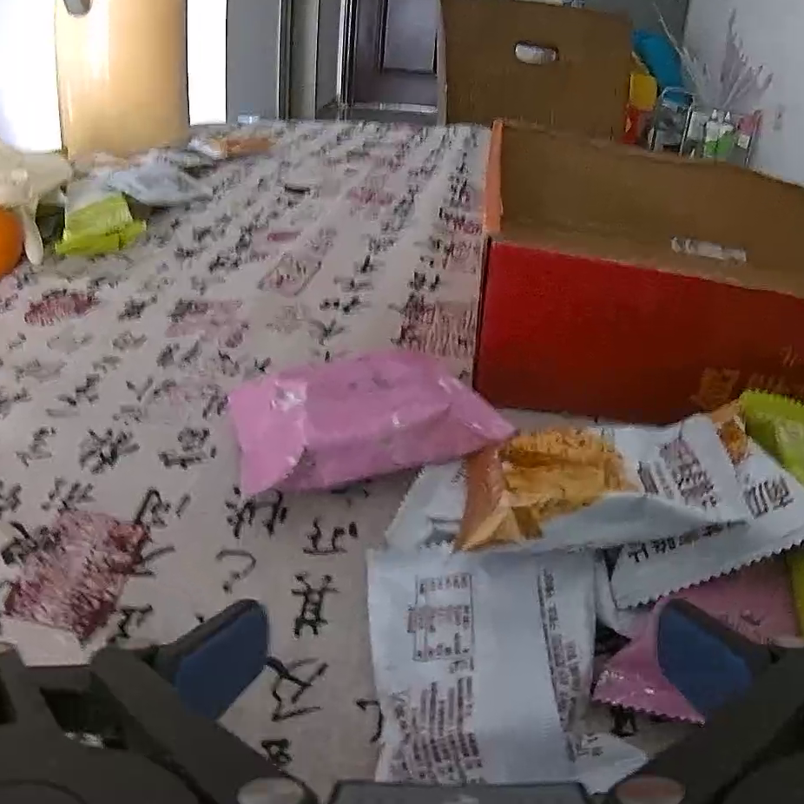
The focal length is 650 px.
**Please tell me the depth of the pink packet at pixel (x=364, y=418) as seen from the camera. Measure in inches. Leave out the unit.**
7.8

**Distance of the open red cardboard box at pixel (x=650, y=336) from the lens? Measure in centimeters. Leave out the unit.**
22.9

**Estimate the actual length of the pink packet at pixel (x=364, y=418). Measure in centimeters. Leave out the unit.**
8.2

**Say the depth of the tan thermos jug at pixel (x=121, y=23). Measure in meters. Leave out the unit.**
0.437

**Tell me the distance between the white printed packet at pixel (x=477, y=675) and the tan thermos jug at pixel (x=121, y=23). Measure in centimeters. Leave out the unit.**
61.4

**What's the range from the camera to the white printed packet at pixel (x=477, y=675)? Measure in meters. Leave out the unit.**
0.147

